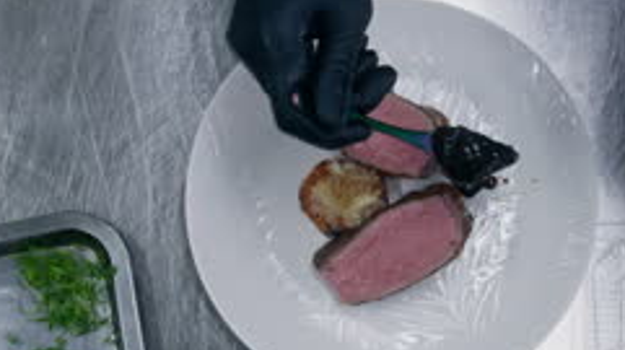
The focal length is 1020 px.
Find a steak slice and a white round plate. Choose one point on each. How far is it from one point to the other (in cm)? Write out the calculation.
Steak slice: pixel (398, 247), depth ≈ 67.8 cm
White round plate: pixel (444, 304), depth ≈ 69.4 cm
Gap in the image plane ≈ 5.1 cm
Depth gap = 69.4 − 67.8 = 1.6 cm
Straight-line distance = √(gap in the image plane² + depth gap²) = √(5.1² + 1.6²) = 5.3 cm
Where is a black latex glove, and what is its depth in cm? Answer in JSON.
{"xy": [307, 19], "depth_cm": 64.1}
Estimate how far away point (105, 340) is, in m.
0.714
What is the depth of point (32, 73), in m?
0.738
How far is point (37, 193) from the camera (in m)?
0.734
